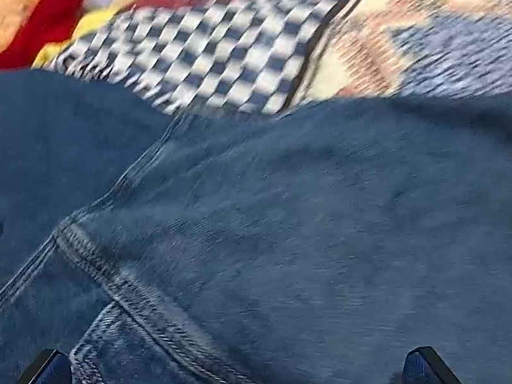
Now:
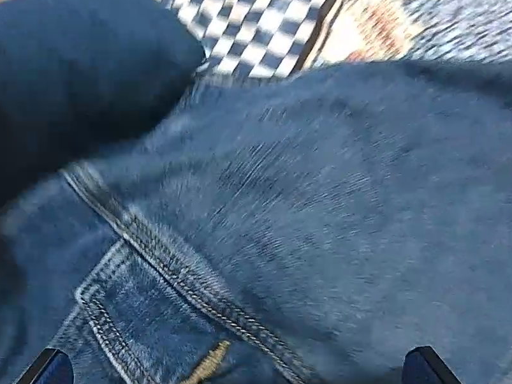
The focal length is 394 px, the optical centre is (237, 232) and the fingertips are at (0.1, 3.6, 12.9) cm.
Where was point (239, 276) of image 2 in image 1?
[226, 334]
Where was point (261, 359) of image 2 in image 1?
out of view
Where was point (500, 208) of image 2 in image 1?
[497, 249]
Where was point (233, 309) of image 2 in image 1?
[222, 365]
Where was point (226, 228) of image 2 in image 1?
[213, 287]
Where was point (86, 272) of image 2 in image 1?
[79, 333]
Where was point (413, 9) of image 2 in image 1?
[402, 40]
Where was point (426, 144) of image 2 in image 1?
[418, 186]
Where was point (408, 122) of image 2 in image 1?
[399, 164]
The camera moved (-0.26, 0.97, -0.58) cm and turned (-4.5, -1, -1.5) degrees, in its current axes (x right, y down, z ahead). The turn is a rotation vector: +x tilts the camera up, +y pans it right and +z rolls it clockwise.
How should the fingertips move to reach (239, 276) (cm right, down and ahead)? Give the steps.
In image 1: (226, 334)
Lens distortion: too large to triangulate
Depth ~ 16.1 cm
Right of the camera = (x - centre x) * depth / focal length = (239 - 237) * 16.1 / 394 = 0.1 cm
Down from the camera = (y - centre y) * depth / focal length = (276 - 232) * 16.1 / 394 = 1.8 cm
From the fingertips = (right, down, depth) - fingertips = (0.1, 1.8, 16.1) - (0.1, 3.6, 12.9) = (0.0, -1.8, 3.2) cm
Is that point where the fingertips would close? no
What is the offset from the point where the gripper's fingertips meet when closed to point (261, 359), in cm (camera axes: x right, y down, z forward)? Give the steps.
In image 1: out of view, so can't triangulate
Depth ~ 14.7 cm
Right of the camera ~ 0.9 cm
Down from the camera ~ 4.9 cm
From the fingertips = (right, down, depth) - fingertips = (0.9, 4.9, 14.7) - (0.1, 3.6, 12.9) = (0.8, 1.3, 1.8) cm
Is that point where the fingertips would close? maybe
